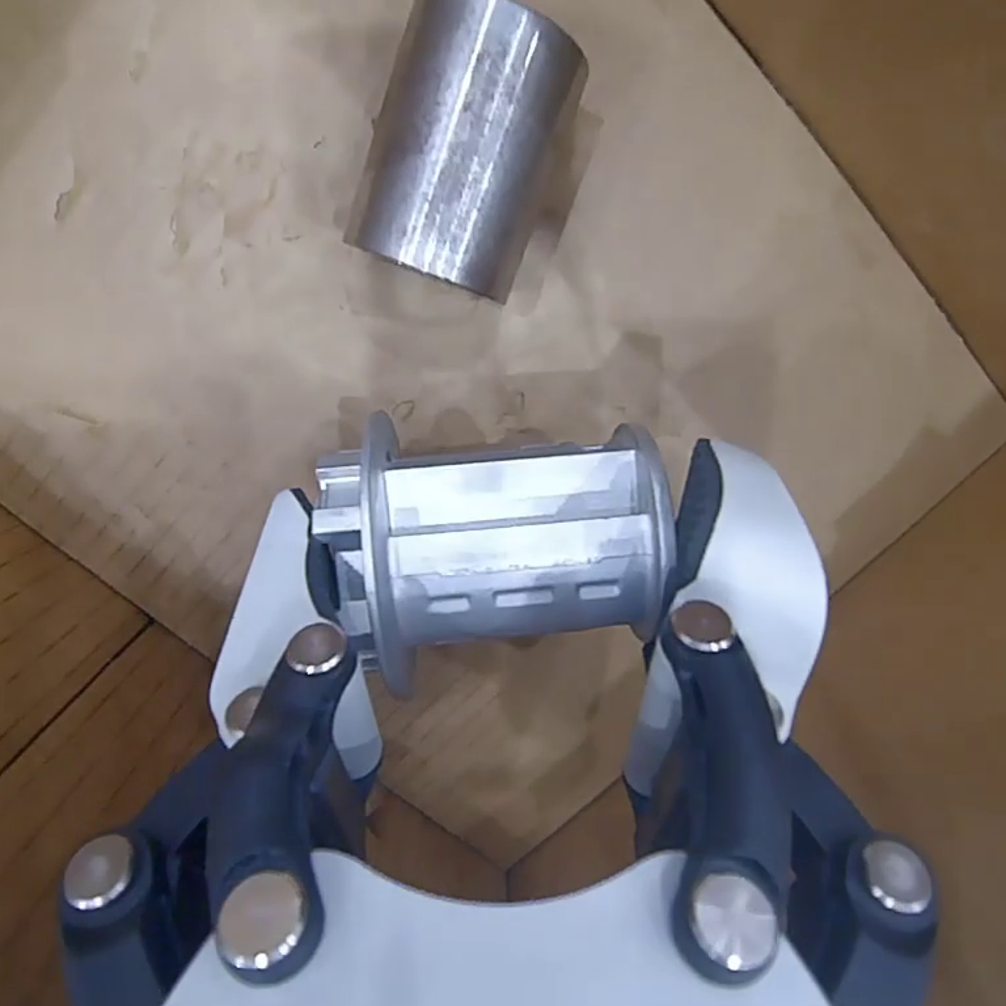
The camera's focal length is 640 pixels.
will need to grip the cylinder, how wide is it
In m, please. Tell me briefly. I'd put it at 0.039 metres.
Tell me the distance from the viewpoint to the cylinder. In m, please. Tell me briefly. I'd say 0.126 metres.
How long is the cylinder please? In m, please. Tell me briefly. Roughly 0.055 metres.
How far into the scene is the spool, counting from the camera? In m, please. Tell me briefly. Somewhere near 0.107 metres.
